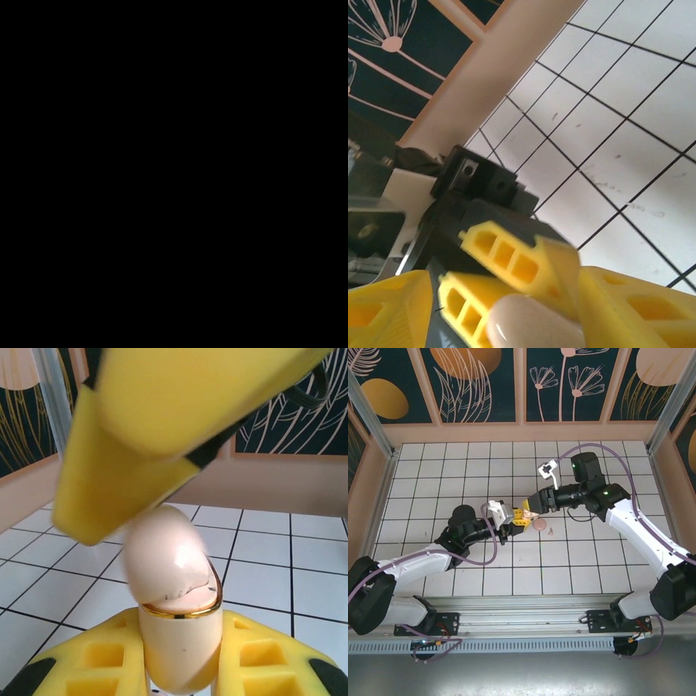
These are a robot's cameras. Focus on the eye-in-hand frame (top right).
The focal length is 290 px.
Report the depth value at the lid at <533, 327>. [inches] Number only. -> 3
